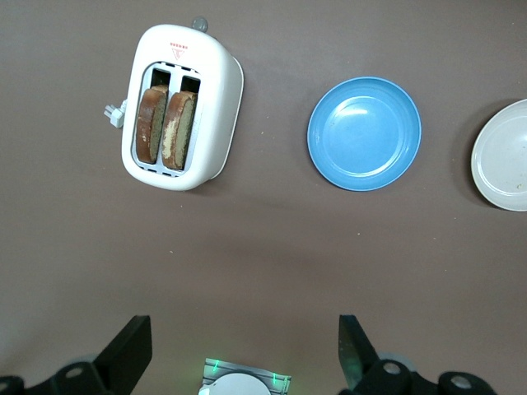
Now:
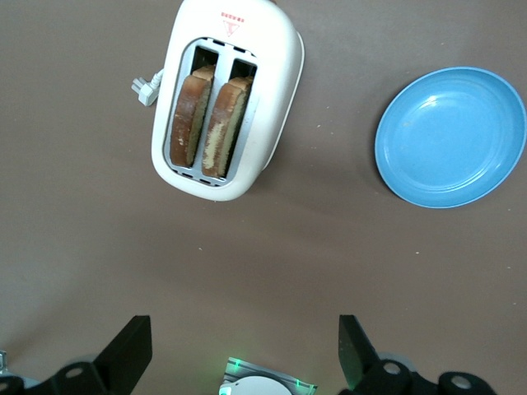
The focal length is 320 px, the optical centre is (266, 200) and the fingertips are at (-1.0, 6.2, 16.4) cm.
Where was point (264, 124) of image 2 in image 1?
[210, 123]
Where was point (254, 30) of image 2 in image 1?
[196, 53]
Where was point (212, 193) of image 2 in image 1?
[173, 183]
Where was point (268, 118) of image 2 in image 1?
[212, 118]
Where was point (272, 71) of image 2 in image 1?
[212, 82]
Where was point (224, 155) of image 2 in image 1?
[179, 149]
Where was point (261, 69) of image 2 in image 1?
[203, 82]
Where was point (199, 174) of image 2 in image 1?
[162, 168]
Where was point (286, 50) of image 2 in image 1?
[221, 66]
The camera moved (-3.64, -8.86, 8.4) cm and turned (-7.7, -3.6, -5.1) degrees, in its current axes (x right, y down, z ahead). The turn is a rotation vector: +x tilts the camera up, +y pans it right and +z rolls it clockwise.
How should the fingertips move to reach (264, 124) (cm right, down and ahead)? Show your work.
Same point in image 1: (210, 123)
Lens distortion: small
Corrected for the turn = (210, 123) rotated by (7.7, 3.6, 5.1) degrees = (238, 73)
Shift in y = 73 - 124 = -51 px
Pixels from centre = 73 - 200 = -127 px
Depth = (focal length * move down - pixels from centre * move ahead) / shift = (320 * (-8.86) - (-127) * 8.4) / (-51) = (-2835.2 - (-1066.8)) / (-51) = -1768.4 / (-51) = 34.7 cm
Right of the camera = (x - centre x) * depth / focal length = (264 - 266) * 34.7 / 320 = -0.2 cm
Down from the camera = (y - centre y) * depth / focal length = (124 - 200) * 34.7 / 320 = -8.2 cm
From the fingertips = (right, down, depth) - fingertips = (-0.2, -8.2, 34.7) - (-1.0, 6.2, 16.4) = (0.8, -14.4, 18.3) cm
Would the fingertips close on that exact spot? no
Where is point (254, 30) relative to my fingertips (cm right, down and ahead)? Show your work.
Same point in image 1: (196, 53)
Lens distortion: small
Corrected for the turn = (196, 53) rotated by (7.7, 3.6, 5.1) degrees = (228, -6)
Shift in y = -6 - 30 = -36 px
Pixels from centre = -6 - 200 = -206 px
Depth = (focal length * move down - pixels from centre * move ahead) / shift = (320 * (-8.86) - (-206) * 8.4) / (-36) = (-2835.2 - (-1730.4)) / (-36) = -1104.8 / (-36) = 30.7 cm
Right of the camera: about -1.1 cm
Down from the camera: about -16.5 cm
From the fingertips = (right, down, depth) - fingertips = (-1.1, -16.5, 30.7) - (-1.0, 6.2, 16.4) = (-0.1, -22.7, 14.3) cm
Would the fingertips close on that exact spot? no
